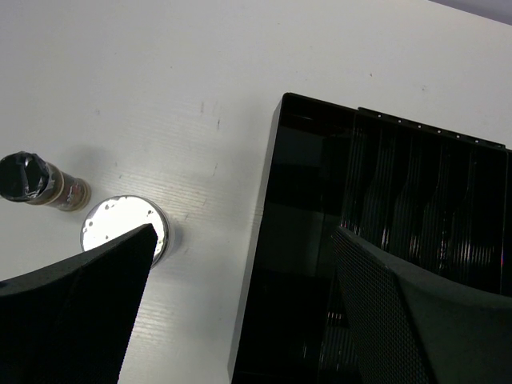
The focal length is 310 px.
### how far is the small bottle at 30,180 in front of gripper along the direction its pointing
Report lengths in metres.
Around 0.082 meters

### For alignment with the small bottle at 30,180, what lateral step should the arm take? Report lengths in metres.
Left by 0.174 meters

